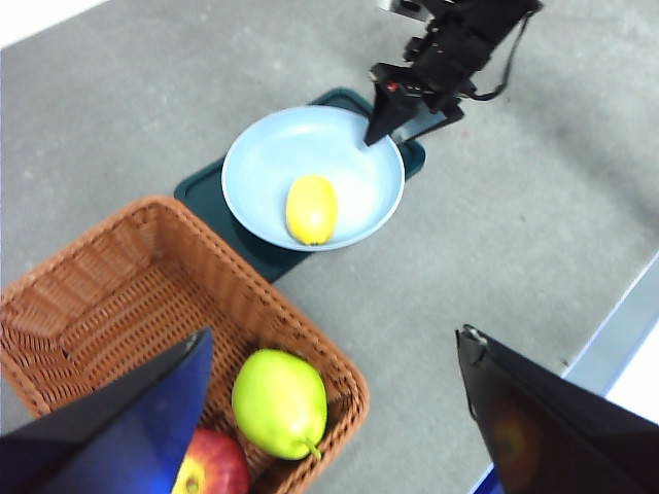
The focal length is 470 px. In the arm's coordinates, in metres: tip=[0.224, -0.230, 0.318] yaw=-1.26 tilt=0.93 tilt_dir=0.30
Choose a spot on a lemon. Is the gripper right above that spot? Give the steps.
Lemon: at (311, 208)
Going straight down, the gripper lands at: (334, 481)
Gap right in the picture ≈ -0.022 m
Gap up in the picture ≈ 0.238 m
Picture right, in the arm's axes = (cos(yaw), sin(yaw)) = (cos(-1.26), sin(-1.26)) = (0.306, -0.952)
Picture up, in the arm's axes = (-sin(yaw), cos(yaw)) = (0.952, 0.306)
Move = gap right × picture right + gap up × picture up = -0.022 × (0.306, -0.952) + 0.238 × (0.952, 0.306) = (0.220, 0.094) m
Goal = tip + move = (0.224, -0.230) + (0.220, 0.094) = (0.444, -0.136) m
Distance to move = √(0.220² + 0.094²) = 0.239 m
Lined up (within 0.02 m)? 0.239 ≥ 0.02, so no
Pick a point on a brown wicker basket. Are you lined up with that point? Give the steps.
Brown wicker basket: at (103, 297)
Going straight down, the gripper lands at: (334, 481)
Gap right in the picture ≈ -0.226 m
Gap up in the picture ≈ 0.162 m
Picture right, in the arm's axes = (cos(yaw), sin(yaw)) = (cos(-1.26), sin(-1.26)) = (0.306, -0.952)
Picture up, in the arm's axes = (-sin(yaw), cos(yaw)) = (0.952, 0.306)
Move = gap right × picture right + gap up × picture up = -0.226 × (0.306, -0.952) + 0.162 × (0.952, 0.306) = (0.085, 0.265) m
Goal = tip + move = (0.224, -0.230) + (0.085, 0.265) = (0.309, 0.035) m
Distance to move = √(0.085² + 0.265²) = 0.278 m
Lined up (within 0.02 m)? 0.278 ≥ 0.02, so no
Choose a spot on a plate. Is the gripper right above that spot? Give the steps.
Plate: at (268, 166)
Going straight down, the gripper lands at: (334, 481)
Gap right in the picture ≈ -0.077 m
Gap up in the picture ≈ 0.335 m
Picture right, in the arm's axes = (cos(yaw), sin(yaw)) = (cos(-1.26), sin(-1.26)) = (0.306, -0.952)
Picture up, in the arm's axes = (-sin(yaw), cos(yaw)) = (0.952, 0.306)
Move = gap right × picture right + gap up × picture up = -0.077 × (0.306, -0.952) + 0.335 × (0.952, 0.306) = (0.295, 0.176) m
Goal = tip + move = (0.224, -0.230) + (0.295, 0.176) = (0.519, -0.054) m
Distance to move = √(0.295² + 0.176²) = 0.344 m
Lined up (within 0.02 m)? 0.344 ≥ 0.02, so no
